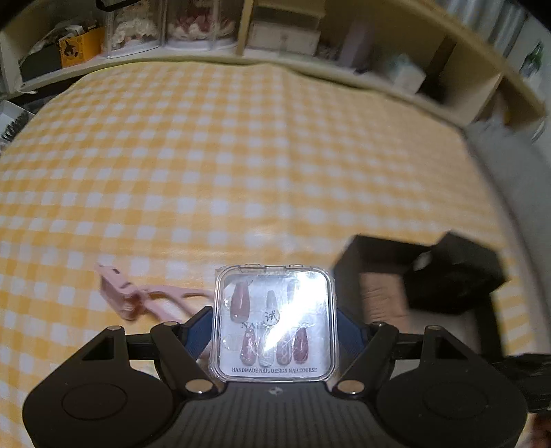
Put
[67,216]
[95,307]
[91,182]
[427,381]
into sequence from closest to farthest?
[427,381] → [95,307] → [67,216] → [91,182]

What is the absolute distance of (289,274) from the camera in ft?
0.431

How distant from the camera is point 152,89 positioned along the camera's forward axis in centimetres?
35.6

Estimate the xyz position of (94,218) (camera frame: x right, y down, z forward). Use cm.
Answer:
(-20.3, -3.6, 23.7)

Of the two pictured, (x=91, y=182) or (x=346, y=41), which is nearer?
(x=91, y=182)

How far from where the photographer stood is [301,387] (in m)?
0.062

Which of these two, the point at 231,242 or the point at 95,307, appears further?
the point at 231,242

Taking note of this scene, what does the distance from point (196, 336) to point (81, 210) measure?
0.788 feet

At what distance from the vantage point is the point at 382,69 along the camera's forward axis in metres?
0.566

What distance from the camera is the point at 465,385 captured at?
0.050m

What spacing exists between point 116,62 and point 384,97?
0.640 metres

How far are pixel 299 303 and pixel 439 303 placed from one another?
0.246 m

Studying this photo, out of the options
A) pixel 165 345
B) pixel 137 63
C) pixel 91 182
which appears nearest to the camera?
pixel 165 345

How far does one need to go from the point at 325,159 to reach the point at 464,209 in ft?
0.977

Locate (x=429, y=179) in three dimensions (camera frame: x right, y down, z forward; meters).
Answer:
(0.285, -0.132, 0.401)

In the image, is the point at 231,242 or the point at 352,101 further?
the point at 352,101

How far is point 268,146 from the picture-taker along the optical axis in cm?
34.3

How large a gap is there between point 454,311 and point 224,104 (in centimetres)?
46.3

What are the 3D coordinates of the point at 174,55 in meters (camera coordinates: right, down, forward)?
(-0.223, -0.431, 0.413)

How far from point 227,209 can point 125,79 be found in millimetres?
390

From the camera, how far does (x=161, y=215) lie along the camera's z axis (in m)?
0.262

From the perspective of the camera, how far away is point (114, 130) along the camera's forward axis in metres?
0.297

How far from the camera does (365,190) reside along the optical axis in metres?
0.349
